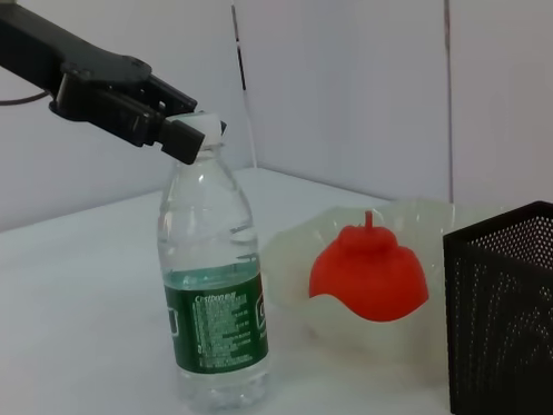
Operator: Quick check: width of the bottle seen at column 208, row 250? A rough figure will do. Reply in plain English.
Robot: I'd say 6 cm.
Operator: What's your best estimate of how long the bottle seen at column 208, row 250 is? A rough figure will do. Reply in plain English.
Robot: Best guess, 18 cm.
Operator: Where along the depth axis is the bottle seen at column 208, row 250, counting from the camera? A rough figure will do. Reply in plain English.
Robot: Estimated at 38 cm.
